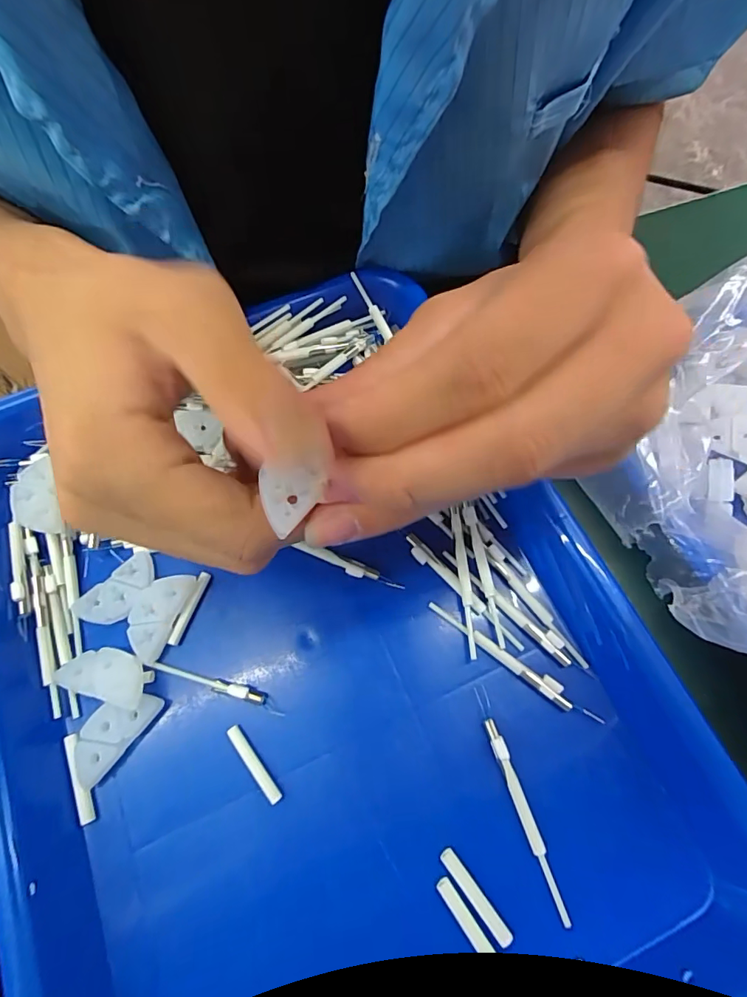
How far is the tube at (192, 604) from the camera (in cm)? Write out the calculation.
Edges: (207, 572), (171, 646)
Actual span ≈ 3.7 cm
Span in pixels = √((207 − 171)² + (646 − 572)²) = 82 px
Focal length ≈ 480 px
Distance = focal length × actual span / span in pixels = 480 × 3.7 / 82 = 21.7 cm
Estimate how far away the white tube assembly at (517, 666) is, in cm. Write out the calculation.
Edges: (433, 602), (591, 719)
Actual span ≈ 8.5 cm
Span in pixels = √((591 − 433)² + (719 − 602)²) = 197 px
Distance = focal length × actual span / span in pixels = 480 × 8.5 / 197 = 20.7 cm
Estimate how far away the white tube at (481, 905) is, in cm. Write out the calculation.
Edges: (442, 852), (509, 946)
Actual span ≈ 4.2 cm
Span in pixels = √((509 − 442)² + (946 − 852)²) = 115 px
Distance = focal length × actual span / span in pixels = 480 × 4.2 / 115 = 17.5 cm
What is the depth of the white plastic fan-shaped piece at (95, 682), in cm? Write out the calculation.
Edges: (56, 671), (141, 698)
Actual span ≈ 3.7 cm
Span in pixels = √((141 − 56)² + (698 − 671)²) = 89 px
Distance = focal length × actual span / span in pixels = 480 × 3.7 / 89 = 20.0 cm
